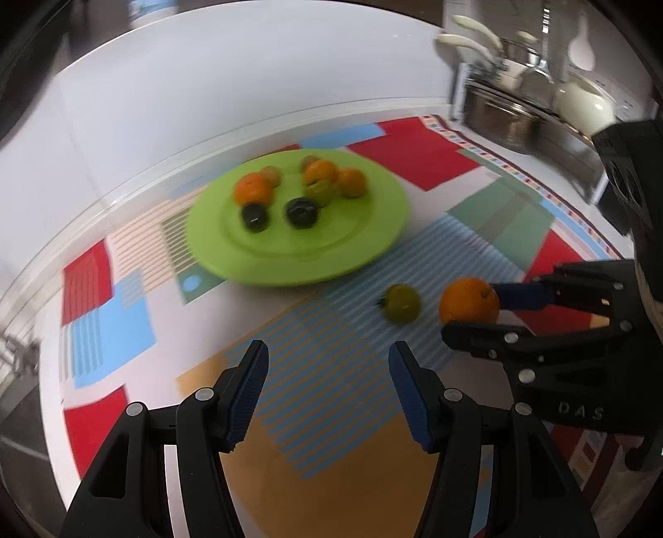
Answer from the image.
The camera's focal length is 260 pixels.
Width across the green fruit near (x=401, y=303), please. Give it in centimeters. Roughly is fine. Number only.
3
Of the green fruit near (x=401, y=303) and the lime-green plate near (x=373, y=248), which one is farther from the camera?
lime-green plate
